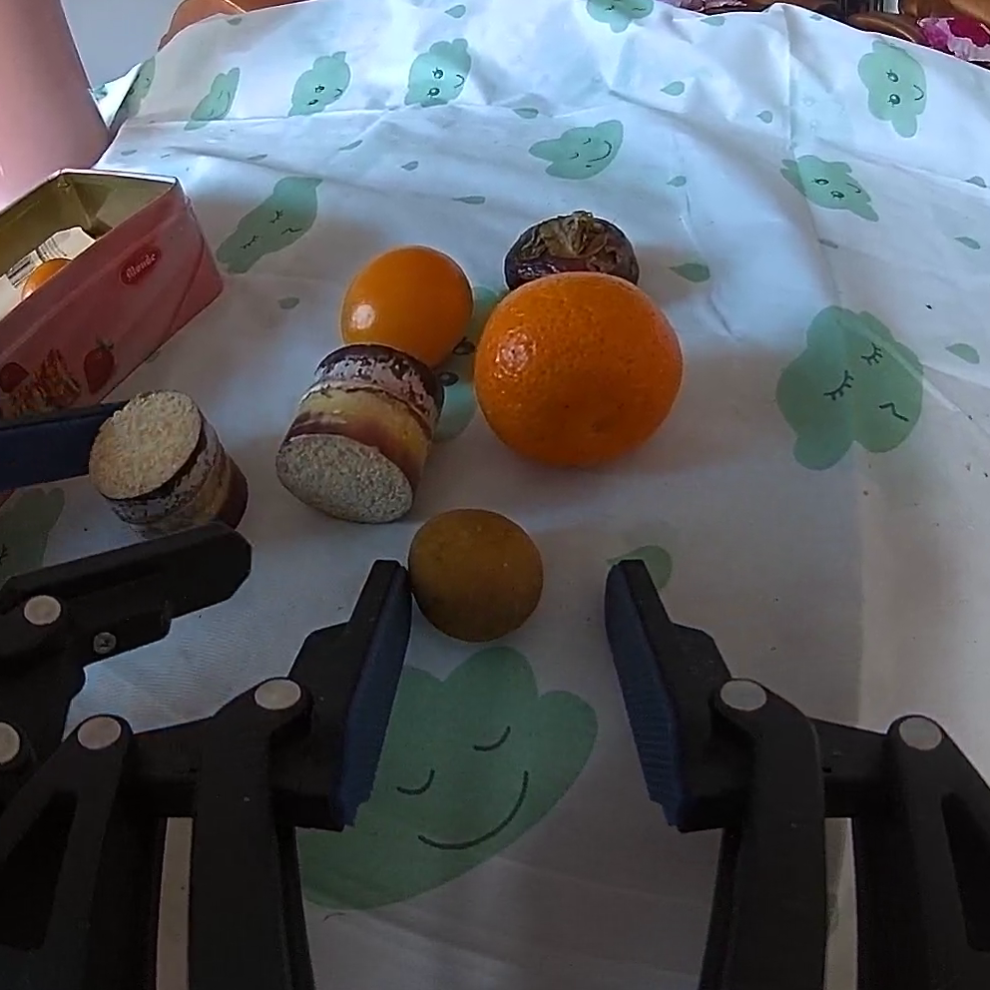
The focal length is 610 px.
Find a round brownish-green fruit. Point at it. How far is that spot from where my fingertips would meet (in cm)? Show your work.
Where the fingertips would meet: at (508, 589), depth ≈ 12.9 cm
Round brownish-green fruit: at (471, 559), depth ≈ 11.2 cm
Ahead = object depth − fingertip depth = 11.2 − 12.9 = -1.7 cm
Right of the fingertips ≈ -0.7 cm
Down from the fingertips ≈ -1.1 cm
Total distance = √(ahead² + right² + down²) = √((-1.7)² + (-0.7)² + (-1.1)²) = 2.1 cm
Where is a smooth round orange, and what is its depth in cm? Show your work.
Pixel: (582, 360)
Edges: (474, 368), (682, 368)
Apparent size = 682 − 474 = 208 px
True size ≈ 4.6 cm
Depth = focal length × true size / apparent size = 610 × 4.6 / 208 = 13.5 cm
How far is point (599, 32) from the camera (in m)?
0.313
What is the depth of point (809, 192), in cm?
23.8
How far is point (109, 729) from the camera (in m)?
0.062
